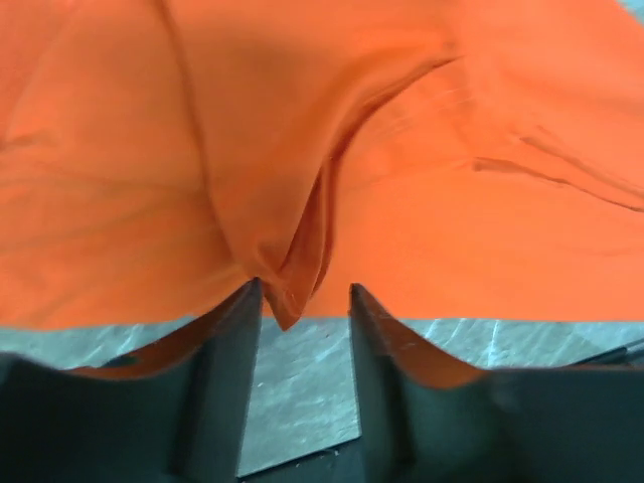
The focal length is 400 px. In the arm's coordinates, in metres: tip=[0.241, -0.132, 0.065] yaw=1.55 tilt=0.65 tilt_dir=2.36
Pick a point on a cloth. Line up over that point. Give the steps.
Cloth: at (437, 153)
Going straight down, the gripper lands at: (281, 264)
Offset right in the image ≈ 0.092 m
Offset up in the image ≈ 0.037 m
Image right, in the arm's axes = (cos(yaw), sin(yaw)) = (cos(1.55), sin(1.55)) = (0.021, 1.000)
Image up, in the arm's axes = (-sin(yaw), cos(yaw)) = (-1.000, 0.021)
Move = offset right × image right + offset up × image up = 0.092 × (0.021, 1.000) + 0.037 × (-1.000, 0.021) = (-0.035, 0.093) m
New position = tip + move = (0.241, -0.132) + (-0.035, 0.093) = (0.206, -0.039) m
Distance to move = √((-0.035)² + 0.093²) = 0.099 m
Lined up already (within 0.02 m)? 0.099 ≥ 0.02, so no
